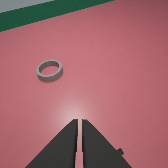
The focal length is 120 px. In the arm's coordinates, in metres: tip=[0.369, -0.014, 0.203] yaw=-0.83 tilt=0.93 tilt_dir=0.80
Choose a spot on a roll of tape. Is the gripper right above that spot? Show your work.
Roll of tape: pixel (48, 64)
Going straight down, the gripper lands at: (86, 159)
Error right in the image ~ -0.146 m
Error up in the image ~ 0.320 m
Image right, in the arm's axes = (cos(yaw), sin(yaw)) = (cos(-0.83), sin(-0.83)) = (0.675, -0.738)
Image up, in the arm's axes = (-sin(yaw), cos(yaw)) = (0.738, 0.675)
Move = error right * image right + error up * image up = -0.146 * (0.675, -0.738) + 0.320 * (0.738, 0.675) = (0.138, 0.324) m
Target = tip + move = (0.369, -0.014) + (0.138, 0.324) = (0.507, 0.310) m
Length of the move = sqrt(0.138**2 + 0.324**2) = 0.352 m
Lined up (within 0.02 m)? 0.352 >= 0.02, so no
